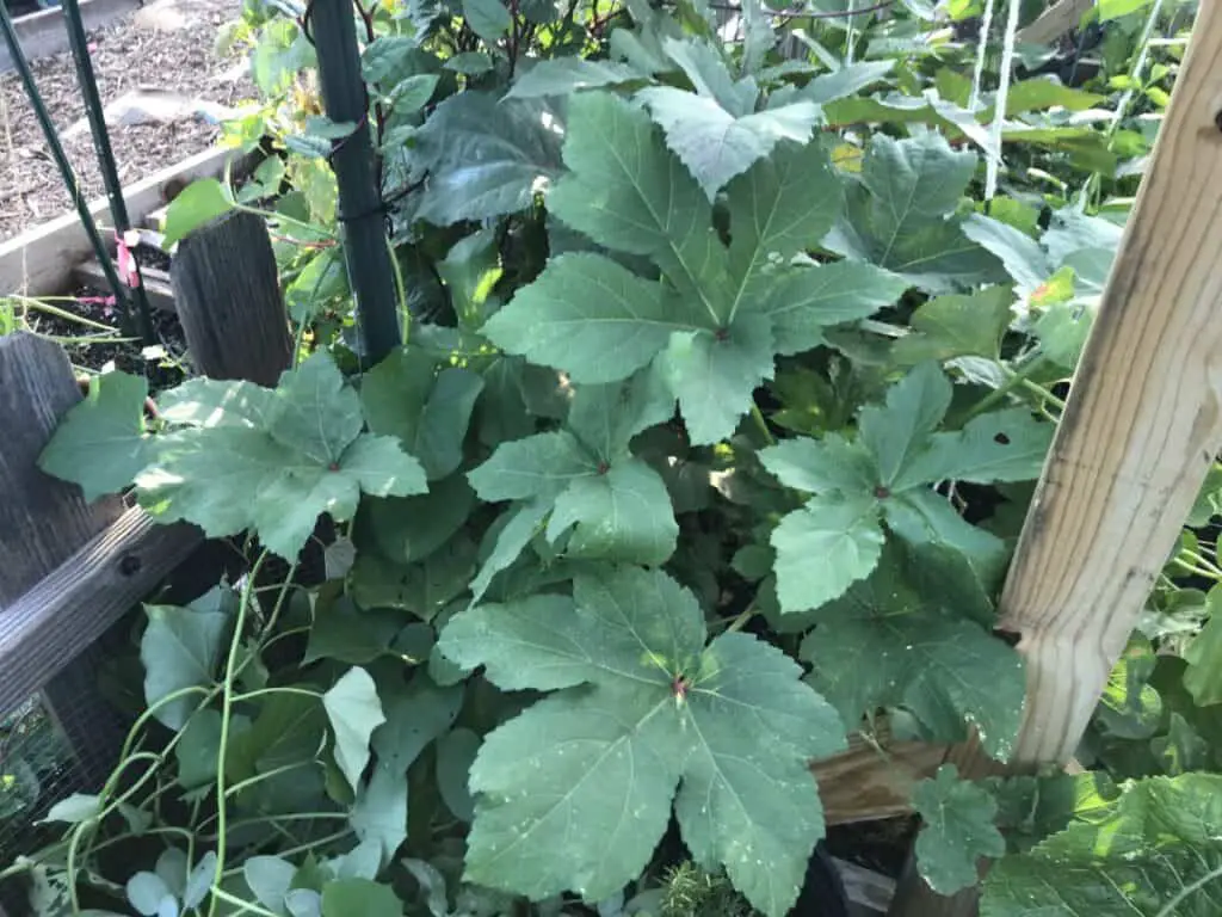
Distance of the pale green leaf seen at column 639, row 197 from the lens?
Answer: Approximately 39.1 in
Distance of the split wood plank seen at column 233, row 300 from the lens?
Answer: Approximately 47.1 in
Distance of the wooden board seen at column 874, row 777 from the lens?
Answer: Approximately 43.9 in
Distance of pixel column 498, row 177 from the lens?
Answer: Approximately 44.6 in
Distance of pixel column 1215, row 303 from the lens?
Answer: Approximately 32.1 in
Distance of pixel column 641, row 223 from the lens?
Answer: Approximately 39.3 in
